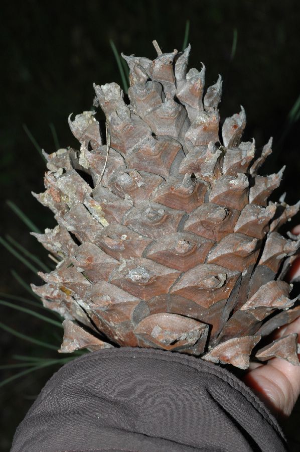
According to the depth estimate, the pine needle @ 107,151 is 36.1 centimetres from the camera.
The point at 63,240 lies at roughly 37.8 centimetres from the camera.
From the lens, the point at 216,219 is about 34.7 centimetres away.
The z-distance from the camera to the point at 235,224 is 35.9 centimetres.
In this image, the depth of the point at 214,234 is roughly 35.2 centimetres.
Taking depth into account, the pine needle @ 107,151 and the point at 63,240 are 5.6 centimetres apart.
